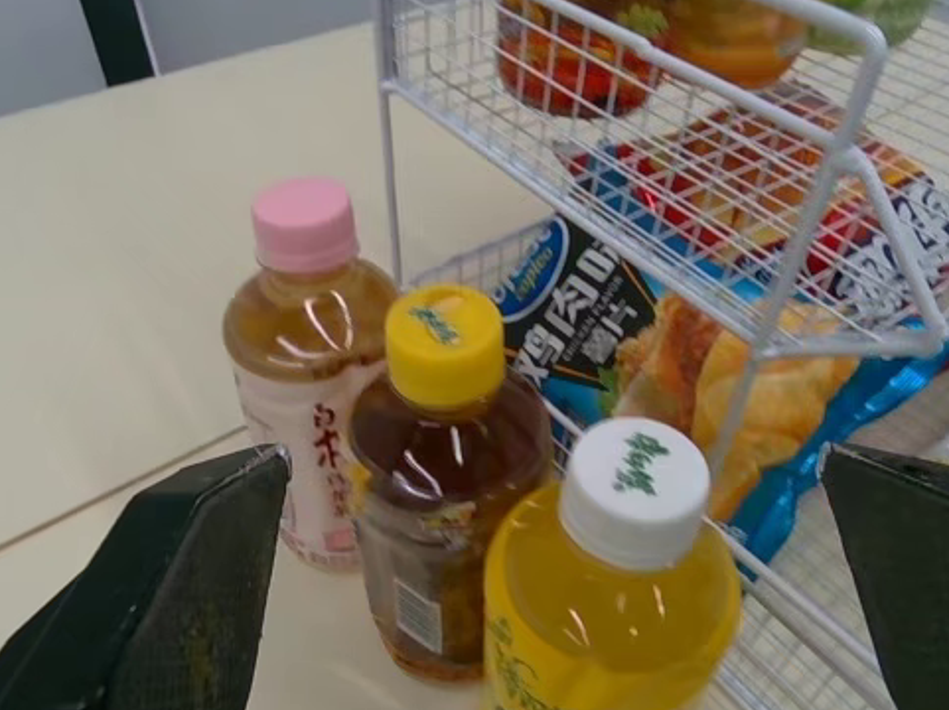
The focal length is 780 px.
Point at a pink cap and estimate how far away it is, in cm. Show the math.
Pixel: (304, 223)
Edges: (255, 234), (352, 217)
Size in the image = √((352 − 255)² + (234 − 217)²) = 98 px
Actual size ≈ 2.8 cm
Distance from the camera = focal length × actual size ÷ size in the image = 780 × 2.8 ÷ 98 = 22.3 cm
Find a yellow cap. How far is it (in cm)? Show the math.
Pixel: (444, 332)
Edges: (444, 286), (444, 407)
Size in the image = 407 − 286 = 121 px
Actual size ≈ 3.1 cm
Distance from the camera = focal length × actual size ÷ size in the image = 780 × 3.1 ÷ 121 = 20.0 cm
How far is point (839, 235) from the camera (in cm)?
32.8
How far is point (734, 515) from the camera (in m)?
0.285
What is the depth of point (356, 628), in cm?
30.3
